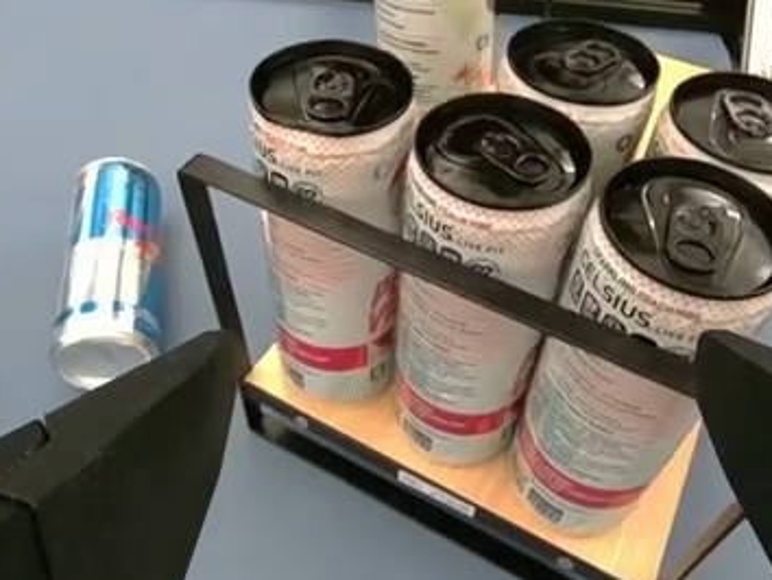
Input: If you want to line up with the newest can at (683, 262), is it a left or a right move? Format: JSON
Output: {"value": "right"}
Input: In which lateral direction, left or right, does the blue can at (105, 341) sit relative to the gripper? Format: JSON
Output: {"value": "left"}
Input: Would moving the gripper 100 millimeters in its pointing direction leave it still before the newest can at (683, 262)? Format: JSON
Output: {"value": false}
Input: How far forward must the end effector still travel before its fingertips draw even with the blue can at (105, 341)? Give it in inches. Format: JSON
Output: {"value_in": 8.2}
